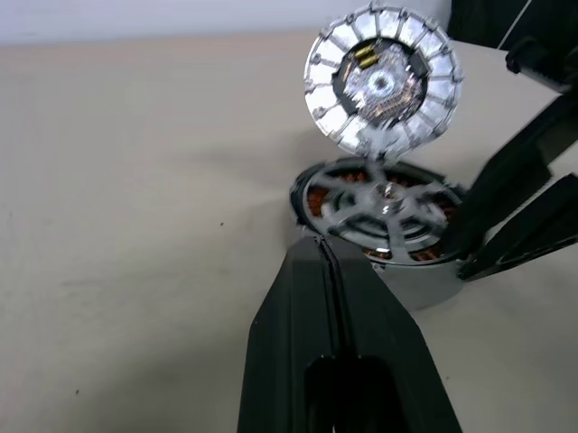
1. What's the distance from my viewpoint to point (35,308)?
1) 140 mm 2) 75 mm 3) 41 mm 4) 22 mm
1
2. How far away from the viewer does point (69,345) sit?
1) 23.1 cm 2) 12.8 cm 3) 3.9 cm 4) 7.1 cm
2
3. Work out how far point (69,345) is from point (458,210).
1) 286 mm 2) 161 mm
2
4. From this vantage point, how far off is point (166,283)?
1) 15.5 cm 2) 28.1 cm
1
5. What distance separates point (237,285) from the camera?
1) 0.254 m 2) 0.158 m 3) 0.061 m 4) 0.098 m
2
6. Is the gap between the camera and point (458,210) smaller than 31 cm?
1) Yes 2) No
1
